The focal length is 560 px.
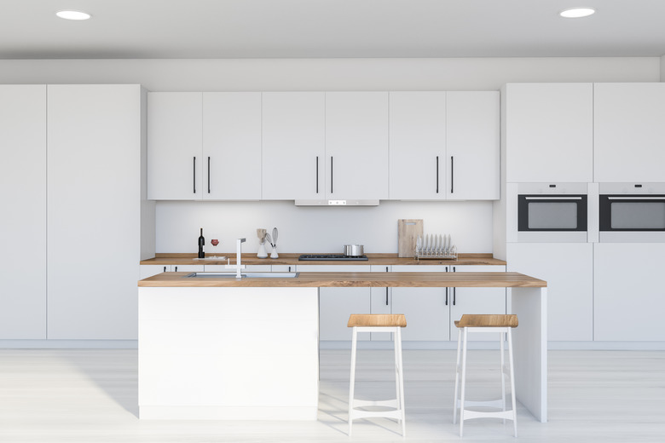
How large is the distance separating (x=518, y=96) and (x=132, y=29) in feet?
11.7

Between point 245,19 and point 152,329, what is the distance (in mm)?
2669

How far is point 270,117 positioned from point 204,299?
2604mm

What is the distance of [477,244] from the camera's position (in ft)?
19.2

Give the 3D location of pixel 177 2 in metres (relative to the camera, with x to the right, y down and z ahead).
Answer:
(-1.18, -1.67, 4.25)

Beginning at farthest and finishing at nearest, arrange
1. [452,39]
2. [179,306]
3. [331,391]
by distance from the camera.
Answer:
[452,39] → [331,391] → [179,306]

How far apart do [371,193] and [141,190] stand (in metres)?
2.22

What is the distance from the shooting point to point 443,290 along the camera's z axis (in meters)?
5.27

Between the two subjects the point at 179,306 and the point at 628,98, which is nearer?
the point at 179,306

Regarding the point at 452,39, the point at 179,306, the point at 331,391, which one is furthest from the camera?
the point at 452,39

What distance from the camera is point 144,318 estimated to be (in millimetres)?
3363

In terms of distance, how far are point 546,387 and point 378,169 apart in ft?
9.01

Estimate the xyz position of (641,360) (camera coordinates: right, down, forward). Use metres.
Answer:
(2.72, 1.23, 4.91)

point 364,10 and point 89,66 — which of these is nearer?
point 364,10

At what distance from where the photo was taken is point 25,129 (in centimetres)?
530

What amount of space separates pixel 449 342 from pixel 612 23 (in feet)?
10.4

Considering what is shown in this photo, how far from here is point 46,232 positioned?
530cm

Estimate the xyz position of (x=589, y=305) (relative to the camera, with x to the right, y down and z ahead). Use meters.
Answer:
(2.42, 0.79, 5.26)

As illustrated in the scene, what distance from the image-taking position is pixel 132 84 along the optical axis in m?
5.32

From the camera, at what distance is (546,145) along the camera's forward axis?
528 cm

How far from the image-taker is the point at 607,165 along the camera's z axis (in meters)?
5.26

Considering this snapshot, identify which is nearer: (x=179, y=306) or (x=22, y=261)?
(x=179, y=306)

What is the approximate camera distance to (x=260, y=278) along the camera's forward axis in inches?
136
